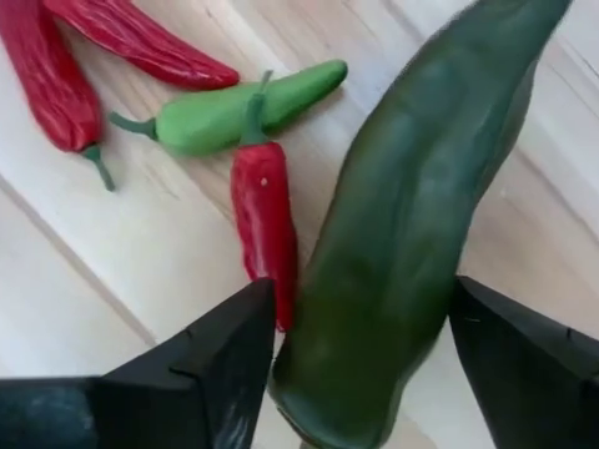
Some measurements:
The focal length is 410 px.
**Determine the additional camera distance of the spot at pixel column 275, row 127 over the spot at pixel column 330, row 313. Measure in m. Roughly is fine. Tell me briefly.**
0.02 metres.

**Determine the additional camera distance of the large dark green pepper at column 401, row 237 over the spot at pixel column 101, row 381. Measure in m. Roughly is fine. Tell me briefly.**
0.05 metres.

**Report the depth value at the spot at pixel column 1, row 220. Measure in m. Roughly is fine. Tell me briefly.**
The spot at pixel column 1, row 220 sits about 0.13 metres away.

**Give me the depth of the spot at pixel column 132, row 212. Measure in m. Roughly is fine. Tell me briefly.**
Roughly 0.13 metres.

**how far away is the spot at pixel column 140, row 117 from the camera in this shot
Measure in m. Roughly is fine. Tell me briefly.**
It's about 0.13 metres away.

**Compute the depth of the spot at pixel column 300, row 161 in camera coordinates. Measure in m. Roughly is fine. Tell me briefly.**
Approximately 0.12 metres.

